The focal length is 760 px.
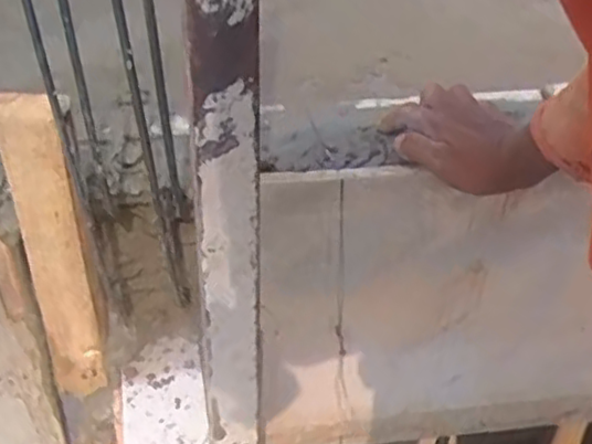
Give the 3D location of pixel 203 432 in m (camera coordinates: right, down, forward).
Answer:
(-0.080, 0.182, 0.659)

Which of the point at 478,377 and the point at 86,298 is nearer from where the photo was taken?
the point at 86,298

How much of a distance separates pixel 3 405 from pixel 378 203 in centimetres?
43.3

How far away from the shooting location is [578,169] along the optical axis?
598 mm

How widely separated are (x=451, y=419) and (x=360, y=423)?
0.11 metres

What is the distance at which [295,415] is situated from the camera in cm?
85.0

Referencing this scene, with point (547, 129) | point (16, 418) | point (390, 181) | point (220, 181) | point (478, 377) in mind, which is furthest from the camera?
point (478, 377)

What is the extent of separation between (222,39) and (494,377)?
1.963ft

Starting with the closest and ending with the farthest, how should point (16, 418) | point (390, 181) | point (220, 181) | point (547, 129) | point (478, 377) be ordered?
point (220, 181)
point (547, 129)
point (390, 181)
point (16, 418)
point (478, 377)

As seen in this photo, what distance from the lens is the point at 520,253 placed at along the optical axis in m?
0.76

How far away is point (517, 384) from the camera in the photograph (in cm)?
88.7

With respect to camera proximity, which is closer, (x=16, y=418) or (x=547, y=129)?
(x=547, y=129)

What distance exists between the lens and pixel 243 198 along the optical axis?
0.47 m

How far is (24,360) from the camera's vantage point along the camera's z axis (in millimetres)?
743

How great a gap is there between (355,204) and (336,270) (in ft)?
0.24

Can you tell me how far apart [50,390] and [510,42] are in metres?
0.94

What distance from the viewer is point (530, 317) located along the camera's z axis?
0.82 m

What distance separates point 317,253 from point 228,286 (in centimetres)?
20.8

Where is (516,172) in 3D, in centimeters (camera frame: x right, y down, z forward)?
(18.3, -4.1, 64.4)

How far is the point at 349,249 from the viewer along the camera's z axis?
707 millimetres

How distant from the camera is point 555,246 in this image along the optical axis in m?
0.76

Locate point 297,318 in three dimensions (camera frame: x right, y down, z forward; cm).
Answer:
(0.2, 9.6, 76.2)
